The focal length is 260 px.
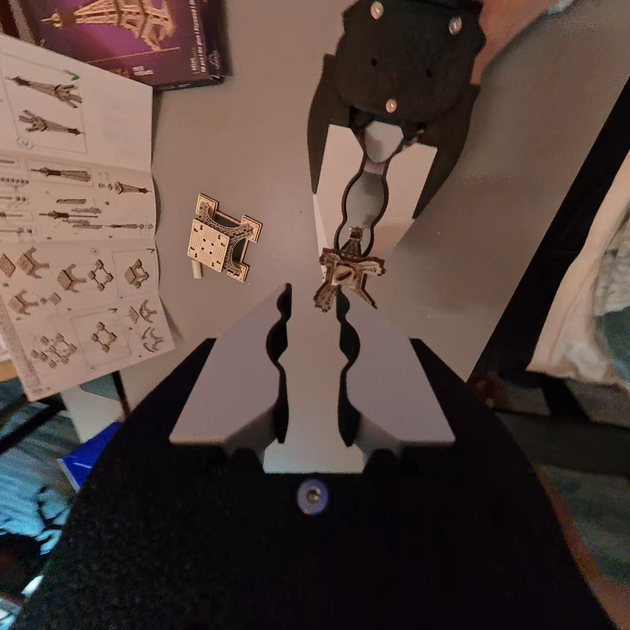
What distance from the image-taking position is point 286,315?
124 millimetres

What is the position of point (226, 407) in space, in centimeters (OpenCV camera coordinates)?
(-2.4, 2.5, 7.1)

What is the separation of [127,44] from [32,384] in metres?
0.37

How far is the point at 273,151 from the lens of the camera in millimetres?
284

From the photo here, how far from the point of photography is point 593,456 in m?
0.40

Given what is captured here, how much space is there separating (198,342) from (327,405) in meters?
0.23

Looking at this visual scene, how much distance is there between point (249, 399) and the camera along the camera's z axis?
2.88 inches

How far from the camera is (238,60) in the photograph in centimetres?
25.4

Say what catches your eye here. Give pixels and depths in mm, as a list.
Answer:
- folded instruction sheet (68, 204): 281 mm
- purple kit box (136, 34): 247 mm
- tower model (347, 272): 171 mm
- grey table (255, 153): 288 mm

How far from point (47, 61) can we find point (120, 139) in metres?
0.07

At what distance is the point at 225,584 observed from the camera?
0.131 ft

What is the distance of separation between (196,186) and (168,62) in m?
0.11

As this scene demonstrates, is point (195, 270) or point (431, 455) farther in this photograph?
point (195, 270)

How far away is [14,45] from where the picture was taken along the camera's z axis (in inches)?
8.22

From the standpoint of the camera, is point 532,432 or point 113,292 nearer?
point 113,292

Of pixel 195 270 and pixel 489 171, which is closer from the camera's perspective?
pixel 489 171

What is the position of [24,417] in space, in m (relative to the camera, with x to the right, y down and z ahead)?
(-2.436, 0.862, 2.214)

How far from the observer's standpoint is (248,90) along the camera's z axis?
26.4 centimetres
